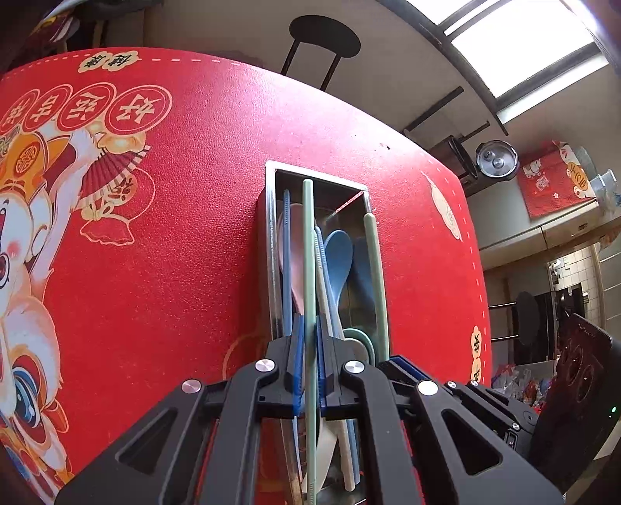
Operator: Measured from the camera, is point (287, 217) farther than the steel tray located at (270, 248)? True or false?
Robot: true
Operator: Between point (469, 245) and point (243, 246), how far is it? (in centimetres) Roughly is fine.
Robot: 42 centimetres
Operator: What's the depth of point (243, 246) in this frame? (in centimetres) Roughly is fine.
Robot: 18 centimetres
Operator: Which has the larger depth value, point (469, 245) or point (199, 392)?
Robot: point (469, 245)
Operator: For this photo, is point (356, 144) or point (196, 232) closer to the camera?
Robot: point (196, 232)
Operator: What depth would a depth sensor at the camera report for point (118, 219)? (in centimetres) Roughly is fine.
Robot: 13 centimetres
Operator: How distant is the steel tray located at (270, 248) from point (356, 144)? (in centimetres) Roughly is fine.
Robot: 22 centimetres
